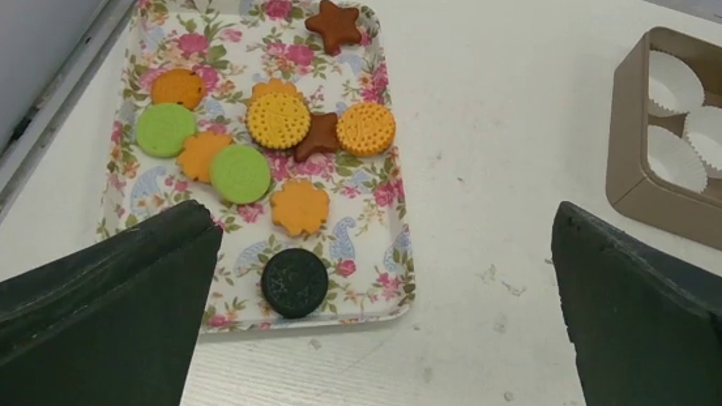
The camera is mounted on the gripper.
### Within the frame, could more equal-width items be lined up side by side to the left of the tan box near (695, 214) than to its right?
yes

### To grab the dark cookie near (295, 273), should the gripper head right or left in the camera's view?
left

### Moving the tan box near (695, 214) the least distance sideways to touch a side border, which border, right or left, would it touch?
right

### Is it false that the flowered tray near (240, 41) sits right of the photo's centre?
yes

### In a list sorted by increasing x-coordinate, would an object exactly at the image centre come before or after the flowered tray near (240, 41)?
after

